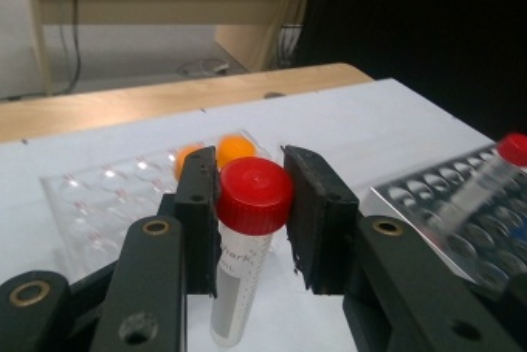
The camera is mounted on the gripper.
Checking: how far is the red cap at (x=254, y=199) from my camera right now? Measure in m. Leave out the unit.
0.090
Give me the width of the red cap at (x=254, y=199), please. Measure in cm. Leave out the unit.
1.9
